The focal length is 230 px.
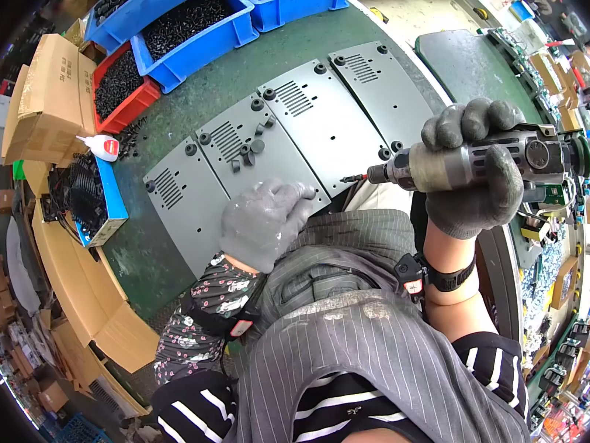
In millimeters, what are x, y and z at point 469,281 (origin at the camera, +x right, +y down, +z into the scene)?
(236, 80, 232)

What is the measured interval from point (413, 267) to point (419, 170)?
0.14 meters

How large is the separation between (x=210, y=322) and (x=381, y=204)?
0.41 meters

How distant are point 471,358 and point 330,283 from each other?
9.23 inches

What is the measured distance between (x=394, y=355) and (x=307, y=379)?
0.332 ft

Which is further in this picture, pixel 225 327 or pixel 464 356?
pixel 225 327

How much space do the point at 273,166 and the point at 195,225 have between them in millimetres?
143

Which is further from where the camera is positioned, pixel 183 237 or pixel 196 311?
pixel 183 237

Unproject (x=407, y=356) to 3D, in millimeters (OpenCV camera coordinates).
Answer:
(113, 138, 180)

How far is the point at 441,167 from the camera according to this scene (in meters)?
0.14

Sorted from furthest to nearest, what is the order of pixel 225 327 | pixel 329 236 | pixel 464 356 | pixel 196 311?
pixel 329 236 > pixel 225 327 > pixel 196 311 > pixel 464 356

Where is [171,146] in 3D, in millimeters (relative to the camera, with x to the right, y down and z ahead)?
(-204, -124, 320)

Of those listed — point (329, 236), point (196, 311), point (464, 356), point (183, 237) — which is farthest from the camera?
point (329, 236)

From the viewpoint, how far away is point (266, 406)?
0.510ft

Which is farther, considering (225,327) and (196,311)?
(225,327)

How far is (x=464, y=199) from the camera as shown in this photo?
0.14m

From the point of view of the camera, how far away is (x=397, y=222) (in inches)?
17.97

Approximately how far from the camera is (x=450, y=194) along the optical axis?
150 mm

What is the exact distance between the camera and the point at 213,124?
0.31 m

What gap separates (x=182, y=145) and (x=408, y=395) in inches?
16.61

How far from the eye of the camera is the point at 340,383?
17.1 centimetres

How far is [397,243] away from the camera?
1.458ft

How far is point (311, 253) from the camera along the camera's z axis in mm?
406
